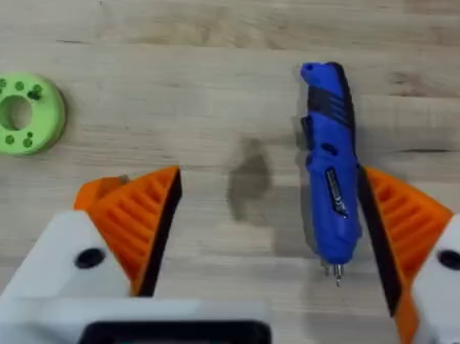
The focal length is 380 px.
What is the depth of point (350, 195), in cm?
37.6
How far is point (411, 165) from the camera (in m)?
0.42
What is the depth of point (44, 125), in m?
0.40
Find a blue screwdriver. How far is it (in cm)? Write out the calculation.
Location: (328, 121)
Opposite edges: (323, 63), (339, 285)
Span in the image = √((339 − 323)² + (285 − 63)²) = 223 px
Actual span ≈ 23.6 cm
Depth = focal length × actual span ÷ span in the image = 380 × 23.6 ÷ 223 = 40.2 cm
